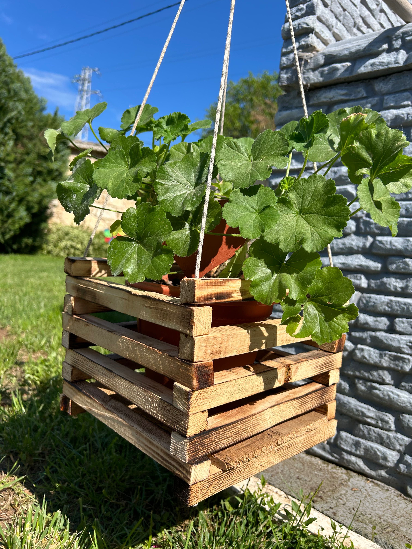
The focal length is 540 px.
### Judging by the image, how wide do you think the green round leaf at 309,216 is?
9.3 centimetres

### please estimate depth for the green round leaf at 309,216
65.0 centimetres

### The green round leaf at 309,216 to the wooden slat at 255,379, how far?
21.6 centimetres

